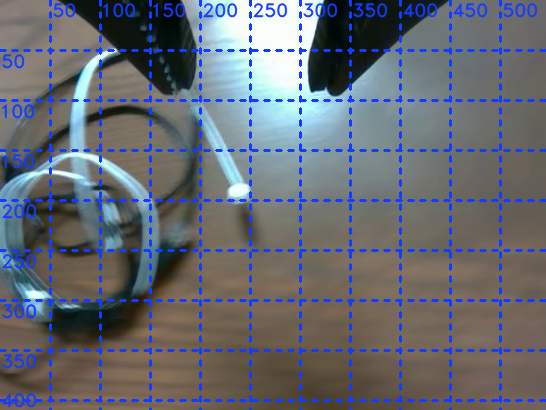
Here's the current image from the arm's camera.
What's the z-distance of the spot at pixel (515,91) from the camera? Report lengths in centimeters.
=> 24.5
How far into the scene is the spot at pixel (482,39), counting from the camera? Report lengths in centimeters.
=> 25.4
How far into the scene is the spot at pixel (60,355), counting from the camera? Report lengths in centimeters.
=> 26.2
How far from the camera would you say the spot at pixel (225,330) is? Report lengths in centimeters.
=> 24.8
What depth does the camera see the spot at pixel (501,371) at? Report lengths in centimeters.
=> 22.1
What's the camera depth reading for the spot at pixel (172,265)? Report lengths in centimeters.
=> 26.1
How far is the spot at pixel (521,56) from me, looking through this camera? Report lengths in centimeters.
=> 24.8
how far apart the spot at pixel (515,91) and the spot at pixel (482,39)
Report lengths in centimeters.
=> 4.2
